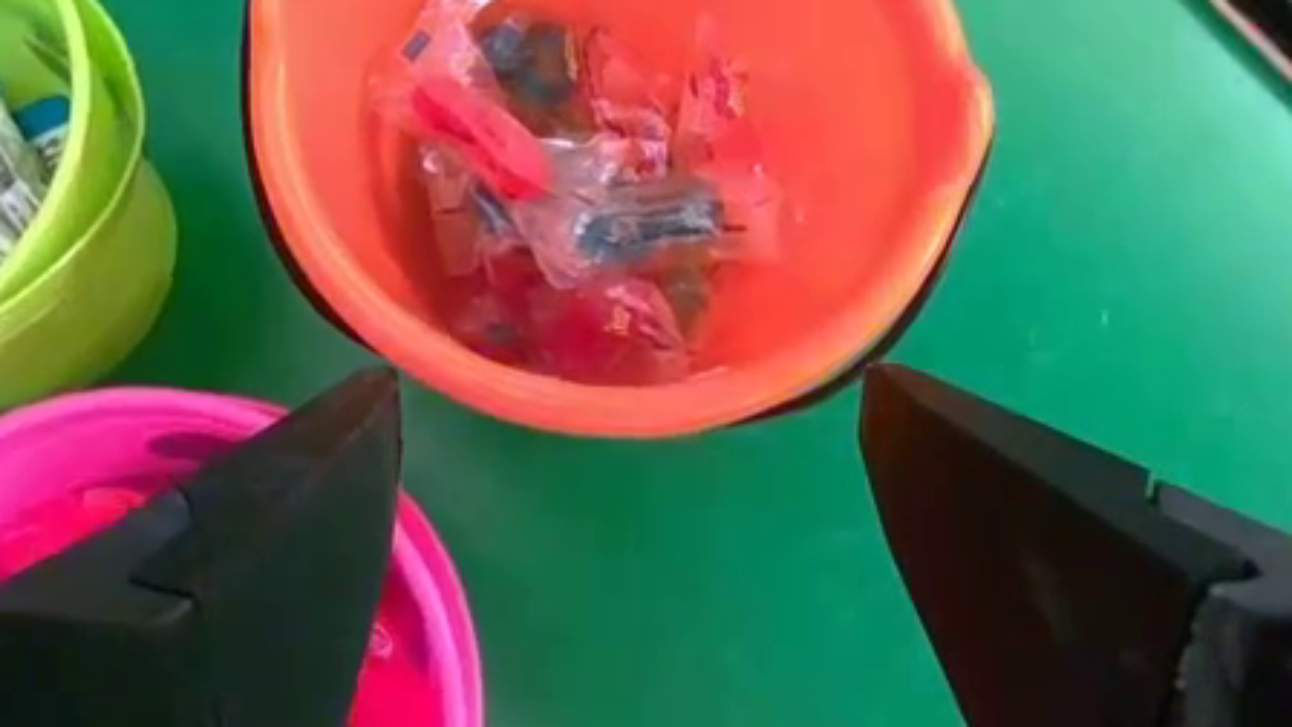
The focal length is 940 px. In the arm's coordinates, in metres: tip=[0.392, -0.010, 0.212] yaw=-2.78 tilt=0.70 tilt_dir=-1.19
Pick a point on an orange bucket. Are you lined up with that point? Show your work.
Orange bucket: at (615, 102)
Spot straight below the gripper: (600, 517)
Error right in the picture ≈ 0.004 m
Error up in the picture ≈ 0.123 m
Picture right, in the arm's axes = (cos(yaw), sin(yaw)) = (cos(-2.78), sin(-2.78)) = (-0.935, -0.354)
Picture up, in the arm's axes = (-sin(yaw), cos(yaw)) = (0.354, -0.935)
Move = error right × picture right + error up × picture up = 0.004 × (-0.935, -0.354) + 0.123 × (0.354, -0.935) = (0.040, -0.116) m
Target = tip + move = (0.392, -0.010) + (0.040, -0.116) = (0.432, -0.126) m
Length of the move = √(0.040² + (-0.116)²) = 0.123 m
Lined up (within 0.02 m)? 0.123 ≥ 0.02, so no
